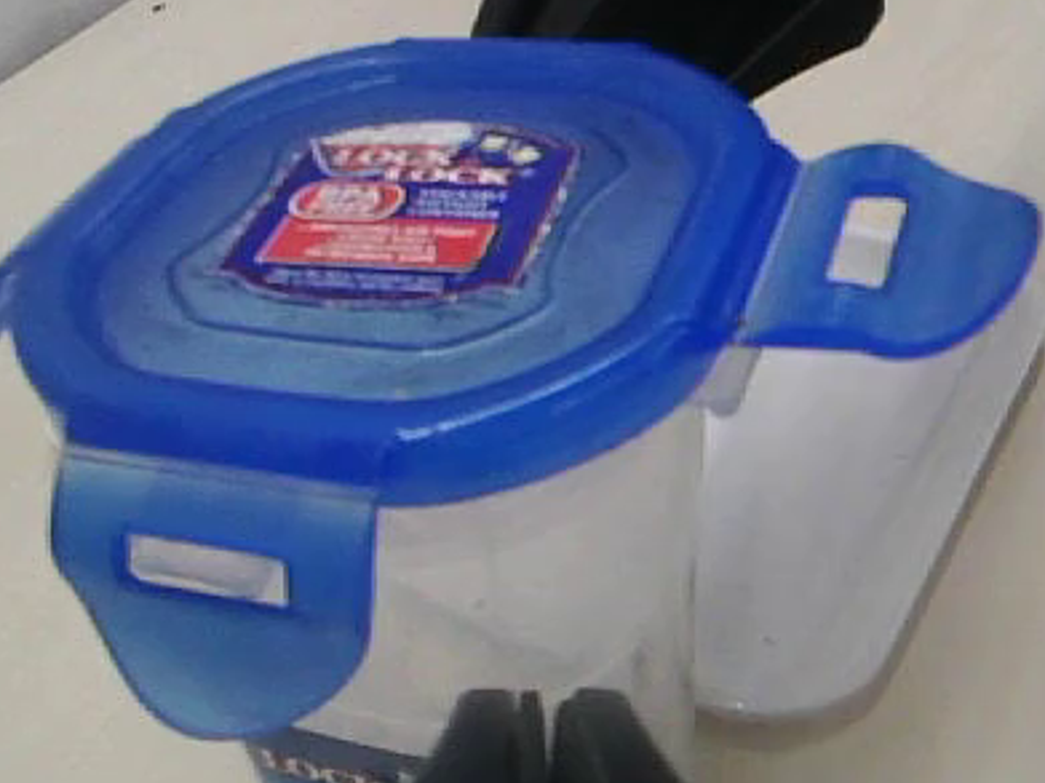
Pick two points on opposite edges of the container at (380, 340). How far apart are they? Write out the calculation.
Physical size ≈ 10.1 cm
Opposite edges: (189, 733), (655, 54)
Size in pixels = √((655 − 189)² + (733 − 54)²) = 824 px
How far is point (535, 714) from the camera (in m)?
0.110
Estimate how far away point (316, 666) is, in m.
0.133
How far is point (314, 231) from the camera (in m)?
0.152
